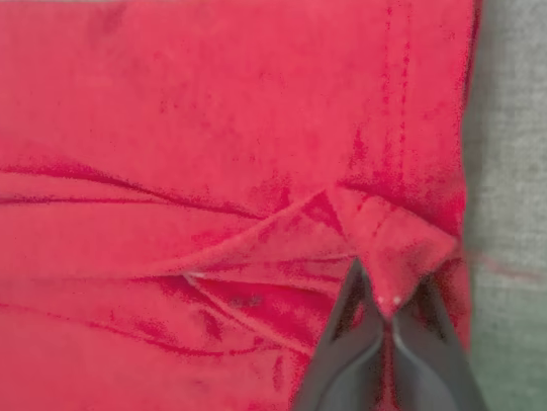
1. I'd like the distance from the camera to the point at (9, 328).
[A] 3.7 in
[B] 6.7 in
B
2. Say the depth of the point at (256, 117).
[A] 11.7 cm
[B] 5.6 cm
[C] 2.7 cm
A
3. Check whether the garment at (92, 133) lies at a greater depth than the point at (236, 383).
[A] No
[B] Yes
B
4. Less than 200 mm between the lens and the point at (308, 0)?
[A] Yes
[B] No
A
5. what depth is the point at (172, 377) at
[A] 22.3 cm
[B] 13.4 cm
B
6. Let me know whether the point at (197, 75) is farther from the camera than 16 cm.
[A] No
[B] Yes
A
